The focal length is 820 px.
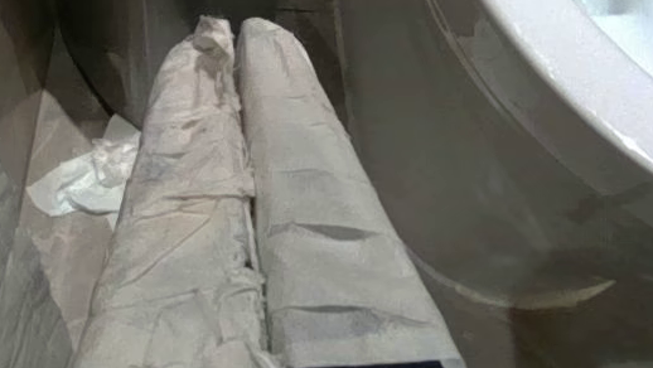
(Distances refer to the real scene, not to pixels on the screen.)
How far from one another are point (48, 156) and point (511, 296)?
48.1 cm

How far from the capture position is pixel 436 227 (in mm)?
817

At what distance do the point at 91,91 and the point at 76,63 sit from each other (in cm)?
4.0

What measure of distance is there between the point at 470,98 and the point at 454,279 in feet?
1.188

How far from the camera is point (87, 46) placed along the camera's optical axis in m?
0.769

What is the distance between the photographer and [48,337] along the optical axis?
556 mm

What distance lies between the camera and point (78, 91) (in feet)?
2.901

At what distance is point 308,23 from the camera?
97.6cm

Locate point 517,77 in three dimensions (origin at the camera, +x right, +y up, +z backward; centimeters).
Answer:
(9.5, 5.6, -45.0)

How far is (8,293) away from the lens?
0.442m

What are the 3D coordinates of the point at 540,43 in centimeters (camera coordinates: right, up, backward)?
(10.4, 7.2, -44.0)

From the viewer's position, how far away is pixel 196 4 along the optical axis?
2.235ft

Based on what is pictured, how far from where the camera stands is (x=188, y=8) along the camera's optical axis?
678 millimetres

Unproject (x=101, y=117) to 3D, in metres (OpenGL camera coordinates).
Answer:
(-0.247, 0.071, -0.873)

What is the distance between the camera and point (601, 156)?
0.431 meters
